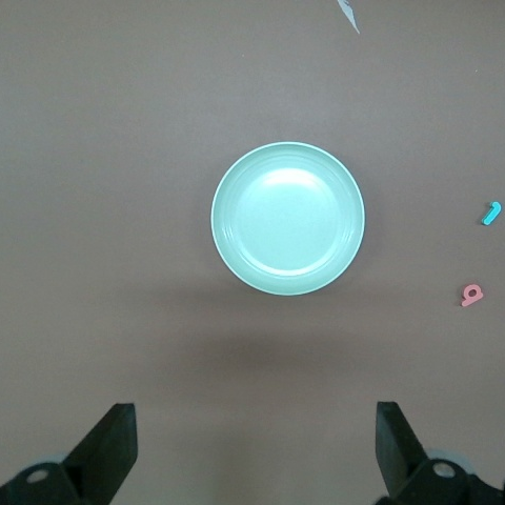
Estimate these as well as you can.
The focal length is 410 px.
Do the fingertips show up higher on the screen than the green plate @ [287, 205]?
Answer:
no
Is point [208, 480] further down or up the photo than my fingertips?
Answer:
down
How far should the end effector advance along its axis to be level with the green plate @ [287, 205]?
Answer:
0.39 metres
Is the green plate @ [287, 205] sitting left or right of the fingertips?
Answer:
right
